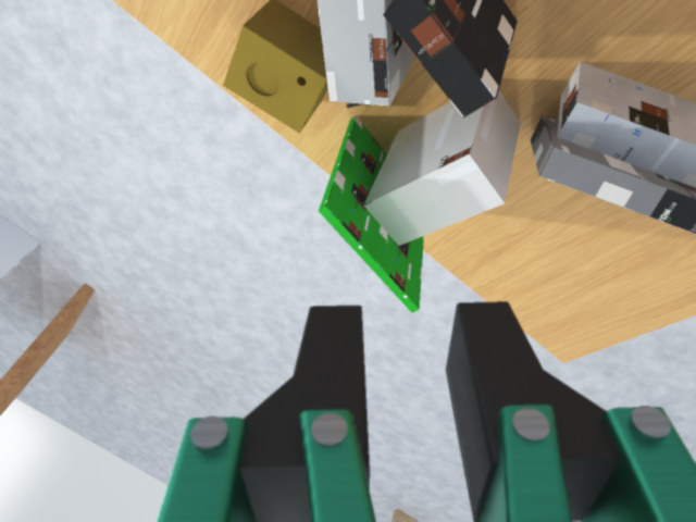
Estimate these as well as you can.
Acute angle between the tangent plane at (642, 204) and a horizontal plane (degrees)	19
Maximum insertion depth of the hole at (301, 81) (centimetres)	0.7
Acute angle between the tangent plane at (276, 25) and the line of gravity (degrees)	0
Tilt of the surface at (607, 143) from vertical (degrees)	90
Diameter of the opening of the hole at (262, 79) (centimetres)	3.0
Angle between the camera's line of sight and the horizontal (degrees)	41
